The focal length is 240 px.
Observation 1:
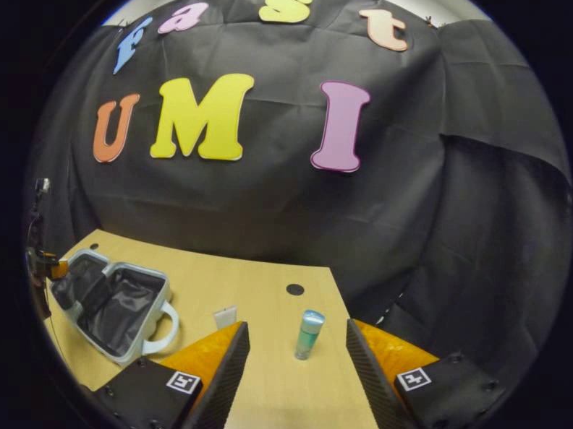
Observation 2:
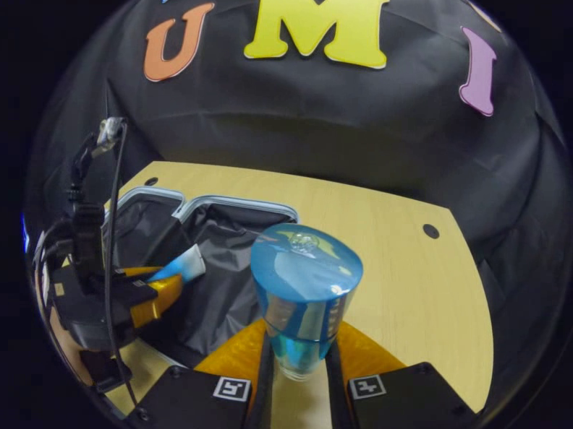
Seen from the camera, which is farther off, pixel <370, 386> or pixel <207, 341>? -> Pixel <207, 341>
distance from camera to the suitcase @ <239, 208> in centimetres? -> 45 cm
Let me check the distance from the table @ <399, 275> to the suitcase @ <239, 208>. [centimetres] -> 35 cm
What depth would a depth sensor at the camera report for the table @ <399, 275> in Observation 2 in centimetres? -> 41 cm
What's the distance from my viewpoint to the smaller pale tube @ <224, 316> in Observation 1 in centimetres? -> 37 cm
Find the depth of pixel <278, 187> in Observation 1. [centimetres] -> 75 cm
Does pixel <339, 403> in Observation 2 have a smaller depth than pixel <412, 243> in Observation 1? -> Yes
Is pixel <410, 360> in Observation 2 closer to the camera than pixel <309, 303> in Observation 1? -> Yes
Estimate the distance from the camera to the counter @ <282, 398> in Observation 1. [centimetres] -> 30 cm
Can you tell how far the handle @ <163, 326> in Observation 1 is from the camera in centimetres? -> 43 cm
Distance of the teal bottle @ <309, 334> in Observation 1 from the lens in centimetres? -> 38 cm
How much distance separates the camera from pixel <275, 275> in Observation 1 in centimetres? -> 74 cm
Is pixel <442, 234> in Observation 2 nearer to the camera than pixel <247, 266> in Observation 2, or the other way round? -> Pixel <247, 266> in Observation 2
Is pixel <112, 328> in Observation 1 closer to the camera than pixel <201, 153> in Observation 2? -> Yes
